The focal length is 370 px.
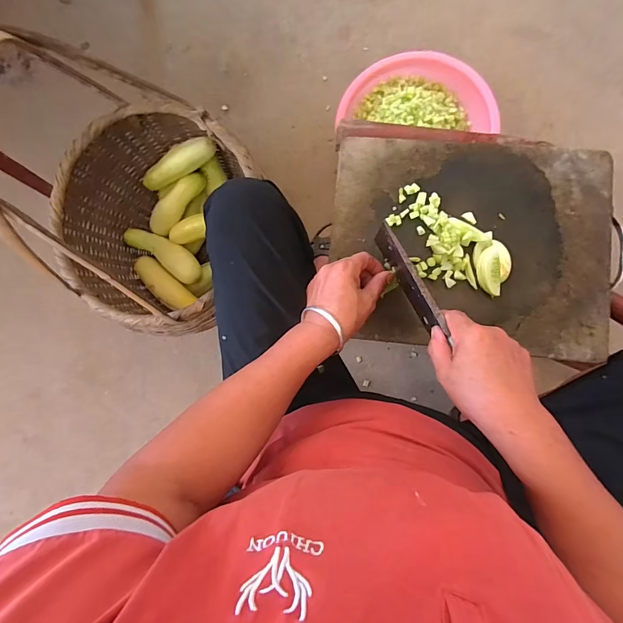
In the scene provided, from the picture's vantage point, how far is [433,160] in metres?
0.500

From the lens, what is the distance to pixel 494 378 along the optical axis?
0.325 meters

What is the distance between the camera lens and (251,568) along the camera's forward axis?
18.4cm

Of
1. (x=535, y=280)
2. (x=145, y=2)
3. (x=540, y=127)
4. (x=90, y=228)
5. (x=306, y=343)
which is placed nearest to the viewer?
(x=306, y=343)

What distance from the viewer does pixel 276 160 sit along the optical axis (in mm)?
931

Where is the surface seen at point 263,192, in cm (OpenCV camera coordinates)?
(-5.7, -14.0, 43.7)

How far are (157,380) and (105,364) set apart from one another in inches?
6.05

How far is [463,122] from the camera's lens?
832mm

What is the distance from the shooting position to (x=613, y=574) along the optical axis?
0.858ft

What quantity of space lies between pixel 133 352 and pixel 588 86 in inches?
48.98

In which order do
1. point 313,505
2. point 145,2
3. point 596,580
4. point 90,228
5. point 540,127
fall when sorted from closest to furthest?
point 313,505
point 596,580
point 90,228
point 540,127
point 145,2

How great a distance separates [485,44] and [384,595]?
3.582 feet

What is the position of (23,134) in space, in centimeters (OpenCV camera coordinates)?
(-82.4, -50.6, 105.8)

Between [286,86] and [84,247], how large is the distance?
61.8 cm

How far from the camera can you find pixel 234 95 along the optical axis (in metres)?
0.940

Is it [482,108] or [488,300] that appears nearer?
[488,300]

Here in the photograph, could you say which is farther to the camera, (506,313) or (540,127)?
(540,127)

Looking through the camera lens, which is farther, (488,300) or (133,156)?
(133,156)

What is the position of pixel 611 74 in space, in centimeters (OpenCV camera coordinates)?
(68.7, -54.4, 84.6)

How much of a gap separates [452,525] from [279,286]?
295mm

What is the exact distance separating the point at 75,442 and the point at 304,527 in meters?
0.942

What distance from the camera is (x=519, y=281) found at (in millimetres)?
473

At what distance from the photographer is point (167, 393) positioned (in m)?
0.886
